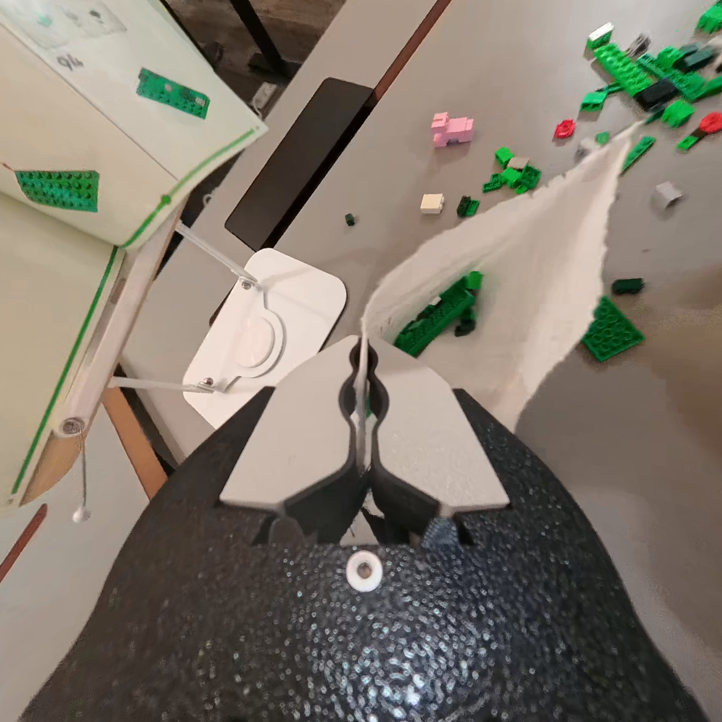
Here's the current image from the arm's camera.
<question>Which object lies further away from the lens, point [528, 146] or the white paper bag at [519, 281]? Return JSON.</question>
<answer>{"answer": "point [528, 146]"}</answer>
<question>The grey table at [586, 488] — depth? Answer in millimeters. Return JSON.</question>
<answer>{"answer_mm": 220}</answer>
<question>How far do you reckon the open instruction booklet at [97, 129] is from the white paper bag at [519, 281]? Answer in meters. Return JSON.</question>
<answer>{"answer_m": 0.214}</answer>
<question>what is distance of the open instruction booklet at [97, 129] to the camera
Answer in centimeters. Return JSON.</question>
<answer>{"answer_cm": 15.2}</answer>
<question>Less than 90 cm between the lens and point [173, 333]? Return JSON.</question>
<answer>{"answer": true}</answer>
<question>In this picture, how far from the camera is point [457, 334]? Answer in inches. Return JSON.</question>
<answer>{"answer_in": 4.6}</answer>
